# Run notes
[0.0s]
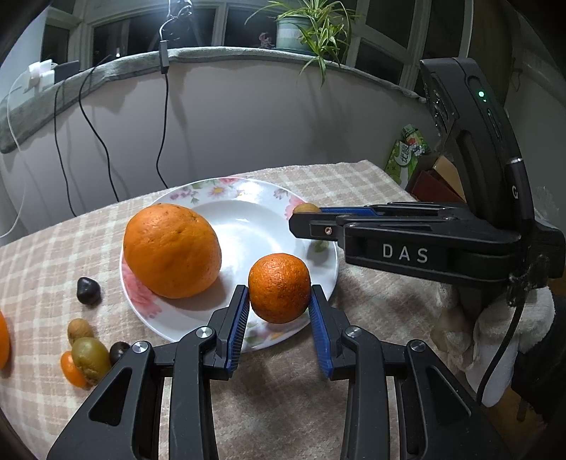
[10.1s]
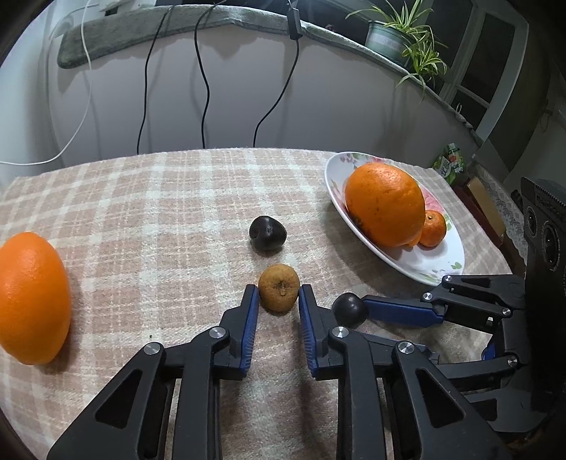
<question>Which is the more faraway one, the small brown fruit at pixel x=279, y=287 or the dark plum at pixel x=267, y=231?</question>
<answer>dark plum</answer>
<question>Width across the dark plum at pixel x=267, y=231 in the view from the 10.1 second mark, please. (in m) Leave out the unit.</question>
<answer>0.026</answer>
